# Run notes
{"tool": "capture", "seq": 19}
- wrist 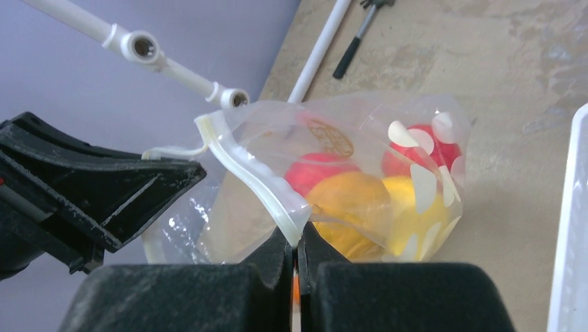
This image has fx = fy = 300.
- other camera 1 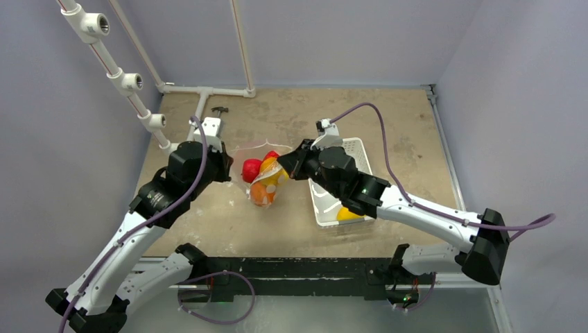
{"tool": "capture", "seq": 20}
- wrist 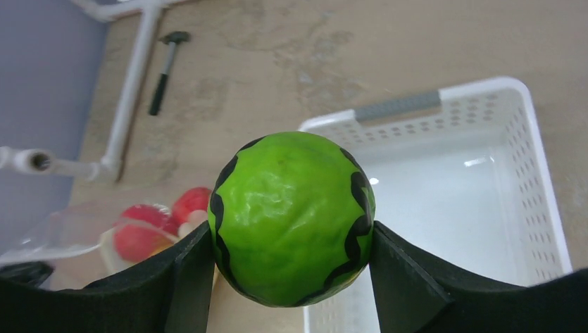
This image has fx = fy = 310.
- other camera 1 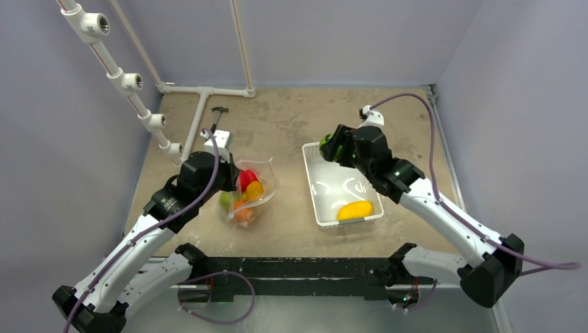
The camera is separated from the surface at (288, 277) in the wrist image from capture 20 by 10.9cm.
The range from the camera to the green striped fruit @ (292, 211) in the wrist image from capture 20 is 10.7cm.
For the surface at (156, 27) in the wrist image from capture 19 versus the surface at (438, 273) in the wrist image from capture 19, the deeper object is the surface at (156, 27) in the wrist image from capture 19.
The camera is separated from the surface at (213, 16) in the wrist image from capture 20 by 55.9cm.
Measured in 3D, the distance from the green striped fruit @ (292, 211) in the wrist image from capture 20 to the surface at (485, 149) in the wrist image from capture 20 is 29.5cm.
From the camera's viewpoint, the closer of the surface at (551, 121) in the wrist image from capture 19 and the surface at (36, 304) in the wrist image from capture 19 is the surface at (551, 121) in the wrist image from capture 19.
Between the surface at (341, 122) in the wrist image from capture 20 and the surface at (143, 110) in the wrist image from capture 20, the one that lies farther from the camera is the surface at (143, 110) in the wrist image from capture 20.
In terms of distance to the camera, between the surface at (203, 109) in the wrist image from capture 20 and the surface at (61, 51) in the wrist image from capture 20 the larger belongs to the surface at (61, 51) in the wrist image from capture 20.
